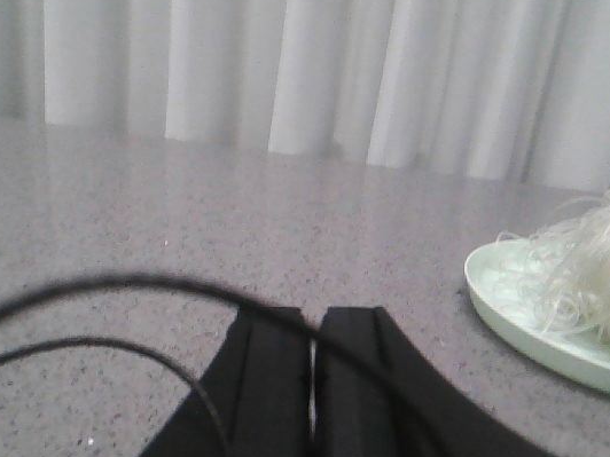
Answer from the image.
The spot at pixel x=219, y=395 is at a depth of 0.08 metres.
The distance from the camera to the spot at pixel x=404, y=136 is 0.69 metres.
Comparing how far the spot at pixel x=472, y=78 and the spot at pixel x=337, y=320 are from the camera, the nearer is the spot at pixel x=337, y=320.
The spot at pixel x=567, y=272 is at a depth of 0.34 metres.
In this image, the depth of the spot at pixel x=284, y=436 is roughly 0.08 metres.
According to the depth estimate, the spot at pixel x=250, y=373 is 0.09 metres from the camera.
